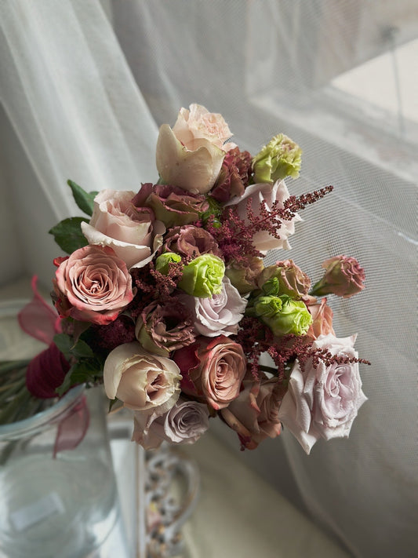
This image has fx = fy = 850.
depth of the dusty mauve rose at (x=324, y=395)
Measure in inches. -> 25.3 in
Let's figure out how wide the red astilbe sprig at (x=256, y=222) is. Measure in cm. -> 4.3 cm
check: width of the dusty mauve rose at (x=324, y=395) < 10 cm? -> Yep
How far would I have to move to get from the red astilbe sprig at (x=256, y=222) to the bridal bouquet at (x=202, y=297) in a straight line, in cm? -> 7.5 cm
